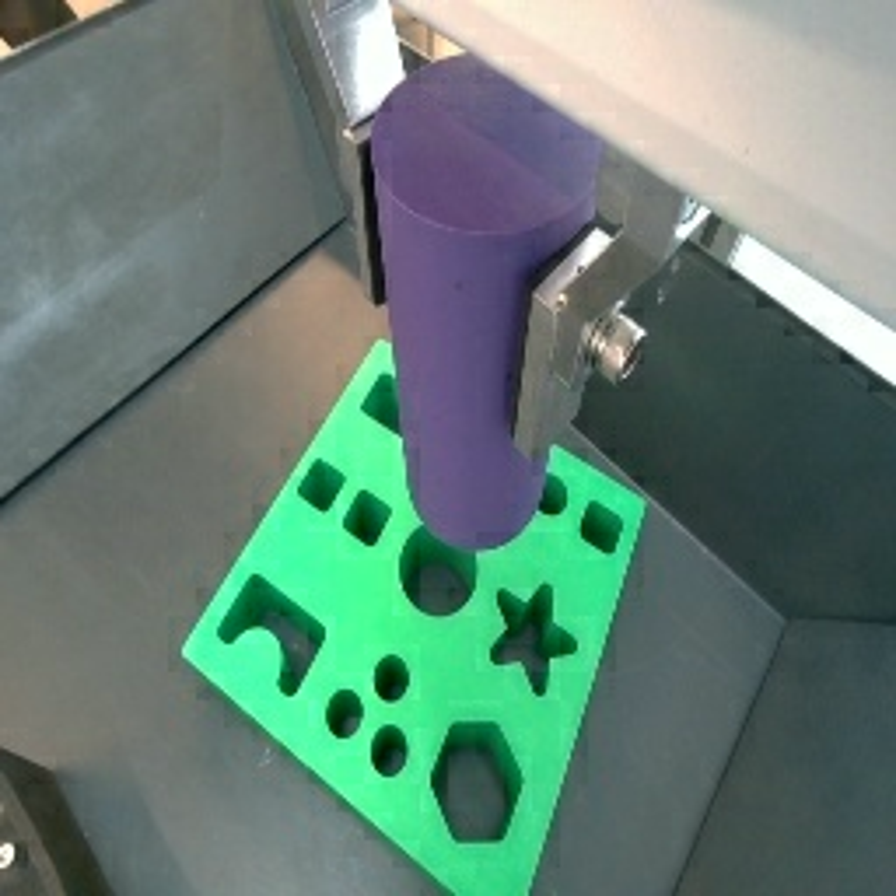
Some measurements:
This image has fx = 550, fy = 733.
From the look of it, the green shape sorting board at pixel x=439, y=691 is 33.2 cm from the camera.
